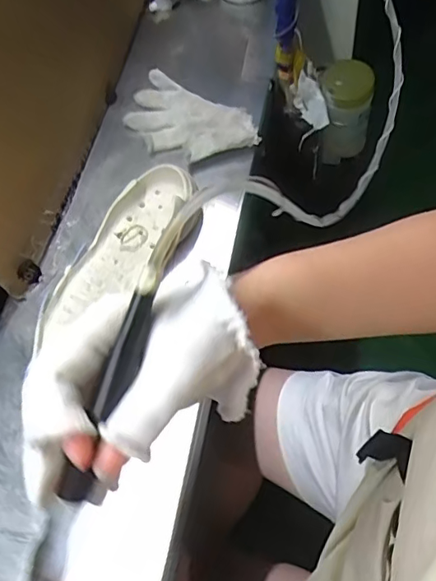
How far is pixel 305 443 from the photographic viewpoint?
61.3cm

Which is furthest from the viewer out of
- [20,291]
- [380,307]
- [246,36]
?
[246,36]

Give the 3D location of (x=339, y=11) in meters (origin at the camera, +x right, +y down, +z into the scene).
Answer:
(0.251, -0.574, 1.064)

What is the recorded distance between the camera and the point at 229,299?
0.854 ft

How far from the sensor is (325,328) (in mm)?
317

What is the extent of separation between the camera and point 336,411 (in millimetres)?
578

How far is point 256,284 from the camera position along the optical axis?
284 millimetres

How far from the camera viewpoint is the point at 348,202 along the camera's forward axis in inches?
19.57

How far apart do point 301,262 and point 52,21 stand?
559mm

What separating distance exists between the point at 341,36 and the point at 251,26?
396 mm

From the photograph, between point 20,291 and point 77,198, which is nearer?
point 20,291

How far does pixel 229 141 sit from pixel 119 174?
0.151 m

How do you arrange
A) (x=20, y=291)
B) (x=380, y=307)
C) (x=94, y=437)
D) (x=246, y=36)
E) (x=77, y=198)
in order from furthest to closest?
(x=246, y=36) > (x=77, y=198) > (x=20, y=291) > (x=380, y=307) > (x=94, y=437)

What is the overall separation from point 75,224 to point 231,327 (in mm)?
444

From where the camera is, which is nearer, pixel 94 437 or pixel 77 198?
pixel 94 437

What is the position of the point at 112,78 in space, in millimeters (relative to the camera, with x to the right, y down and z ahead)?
(-145, -296, 749)

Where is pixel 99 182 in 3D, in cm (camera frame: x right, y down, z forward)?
(-15.0, -13.9, 69.2)

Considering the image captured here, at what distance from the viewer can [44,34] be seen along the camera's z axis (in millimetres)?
680

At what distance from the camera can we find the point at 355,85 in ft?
2.551

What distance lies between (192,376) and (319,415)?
0.393m

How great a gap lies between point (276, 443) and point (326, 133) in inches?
18.74

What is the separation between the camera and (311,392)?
0.618 m

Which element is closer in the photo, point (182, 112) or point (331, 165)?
point (182, 112)
